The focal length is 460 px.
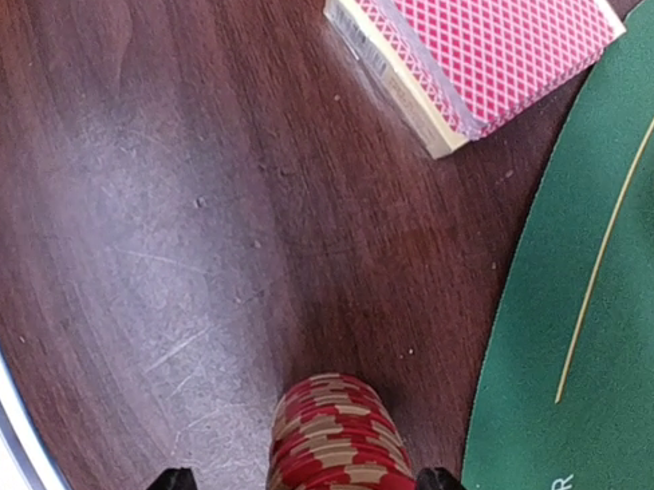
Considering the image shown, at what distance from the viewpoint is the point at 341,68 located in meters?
0.14

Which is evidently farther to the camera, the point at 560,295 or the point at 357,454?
the point at 560,295

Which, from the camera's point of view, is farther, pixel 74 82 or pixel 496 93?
pixel 74 82

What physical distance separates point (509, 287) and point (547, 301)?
1.7cm

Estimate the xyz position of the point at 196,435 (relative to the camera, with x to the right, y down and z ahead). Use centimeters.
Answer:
(-4.6, 6.9, 14.9)

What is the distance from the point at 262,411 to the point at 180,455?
37 mm

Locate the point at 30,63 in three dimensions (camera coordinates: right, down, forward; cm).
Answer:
(-11.2, -7.1, 13.8)

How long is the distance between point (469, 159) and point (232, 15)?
9.6cm

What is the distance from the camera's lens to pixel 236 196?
0.479ft

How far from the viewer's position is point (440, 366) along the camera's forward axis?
0.502 ft

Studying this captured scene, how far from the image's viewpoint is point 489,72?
112 millimetres

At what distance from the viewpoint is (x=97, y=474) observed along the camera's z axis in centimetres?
14.8

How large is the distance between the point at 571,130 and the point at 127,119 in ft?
0.52

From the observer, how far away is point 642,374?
156mm

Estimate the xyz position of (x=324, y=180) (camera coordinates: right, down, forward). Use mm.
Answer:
(-1, -21, 147)

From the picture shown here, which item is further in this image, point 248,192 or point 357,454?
point 248,192

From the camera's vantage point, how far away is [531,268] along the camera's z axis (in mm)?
151

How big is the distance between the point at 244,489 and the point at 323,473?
7.2 centimetres

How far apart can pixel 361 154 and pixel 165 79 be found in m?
0.07

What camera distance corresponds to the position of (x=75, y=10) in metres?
0.14

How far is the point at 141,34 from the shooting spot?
0.461 ft
